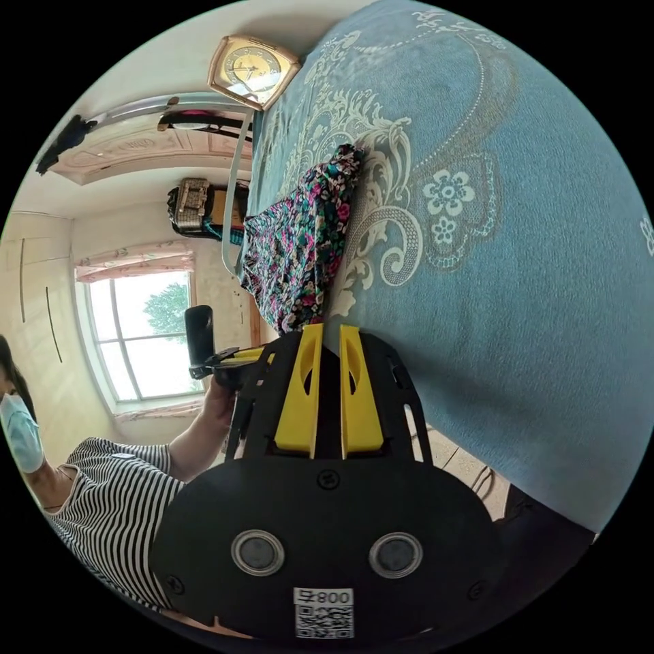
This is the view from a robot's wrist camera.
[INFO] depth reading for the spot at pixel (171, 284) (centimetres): 247.6
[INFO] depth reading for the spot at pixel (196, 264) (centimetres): 246.5
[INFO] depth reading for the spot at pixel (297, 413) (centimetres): 6.9
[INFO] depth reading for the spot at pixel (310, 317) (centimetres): 25.3
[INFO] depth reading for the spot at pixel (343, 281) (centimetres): 22.0
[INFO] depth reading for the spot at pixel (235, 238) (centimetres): 227.5
